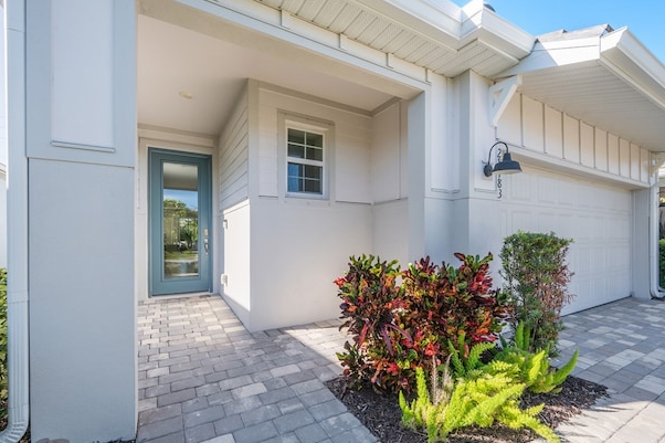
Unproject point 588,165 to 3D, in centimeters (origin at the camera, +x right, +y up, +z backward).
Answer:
(436, 96, -493)

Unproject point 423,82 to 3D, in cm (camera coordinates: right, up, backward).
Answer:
(103, 156, -330)

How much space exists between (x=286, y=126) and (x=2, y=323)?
3.34m

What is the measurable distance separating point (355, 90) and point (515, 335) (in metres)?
3.49

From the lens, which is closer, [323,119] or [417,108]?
[417,108]

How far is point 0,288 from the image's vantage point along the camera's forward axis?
2.30m

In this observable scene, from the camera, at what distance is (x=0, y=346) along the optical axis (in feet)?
6.29

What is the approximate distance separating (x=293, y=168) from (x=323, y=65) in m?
1.74

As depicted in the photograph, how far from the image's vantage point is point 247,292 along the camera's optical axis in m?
3.98

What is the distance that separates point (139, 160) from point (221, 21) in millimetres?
4212

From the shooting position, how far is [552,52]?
3062 millimetres

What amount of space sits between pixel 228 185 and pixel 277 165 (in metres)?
1.63

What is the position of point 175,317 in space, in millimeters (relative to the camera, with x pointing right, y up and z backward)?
(-2394, -1464, -4552)

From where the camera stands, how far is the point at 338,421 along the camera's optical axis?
2.10 meters

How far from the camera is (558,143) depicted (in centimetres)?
446

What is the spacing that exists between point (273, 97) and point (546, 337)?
416 cm

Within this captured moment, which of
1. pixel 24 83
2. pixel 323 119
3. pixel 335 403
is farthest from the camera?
pixel 323 119

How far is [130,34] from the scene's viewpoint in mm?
1979

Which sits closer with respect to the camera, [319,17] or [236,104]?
[319,17]

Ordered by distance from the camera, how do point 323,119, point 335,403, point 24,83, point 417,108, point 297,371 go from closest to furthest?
point 24,83 < point 335,403 < point 297,371 < point 417,108 < point 323,119

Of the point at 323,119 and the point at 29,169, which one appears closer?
the point at 29,169

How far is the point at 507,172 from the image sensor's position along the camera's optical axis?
322cm

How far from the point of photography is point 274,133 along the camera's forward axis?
405 centimetres
